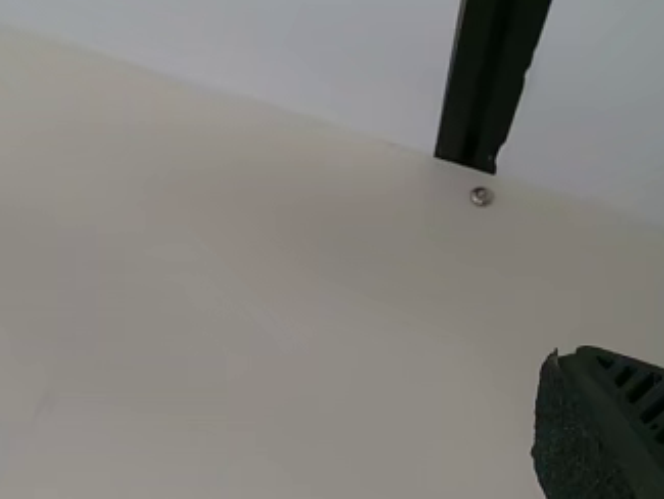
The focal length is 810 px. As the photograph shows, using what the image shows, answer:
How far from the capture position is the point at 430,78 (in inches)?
18.21

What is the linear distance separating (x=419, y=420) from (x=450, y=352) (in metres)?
0.04

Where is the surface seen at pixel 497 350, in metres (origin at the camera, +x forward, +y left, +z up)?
(0.452, -0.093, -0.057)

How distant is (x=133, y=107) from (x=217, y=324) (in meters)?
0.17

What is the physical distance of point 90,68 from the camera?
550mm

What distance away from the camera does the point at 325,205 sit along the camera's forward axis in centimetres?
49.9

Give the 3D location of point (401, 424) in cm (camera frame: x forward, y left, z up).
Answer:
(43.0, -3.8, -9.5)

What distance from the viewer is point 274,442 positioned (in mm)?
425

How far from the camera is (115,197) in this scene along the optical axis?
1.642ft

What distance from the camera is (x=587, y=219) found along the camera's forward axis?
0.49 meters

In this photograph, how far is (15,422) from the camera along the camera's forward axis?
1.409 ft

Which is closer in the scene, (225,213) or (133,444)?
(133,444)

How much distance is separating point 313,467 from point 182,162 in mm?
212

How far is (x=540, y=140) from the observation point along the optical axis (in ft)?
1.54

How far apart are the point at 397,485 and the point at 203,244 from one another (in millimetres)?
183

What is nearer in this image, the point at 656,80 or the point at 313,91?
the point at 656,80

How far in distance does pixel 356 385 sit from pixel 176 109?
0.22 m

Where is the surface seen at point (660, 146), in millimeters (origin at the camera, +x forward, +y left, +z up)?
(439, -177, 55)

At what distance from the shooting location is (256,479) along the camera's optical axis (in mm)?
415

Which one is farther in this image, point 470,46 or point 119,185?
point 119,185

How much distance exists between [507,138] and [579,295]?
3.98 inches
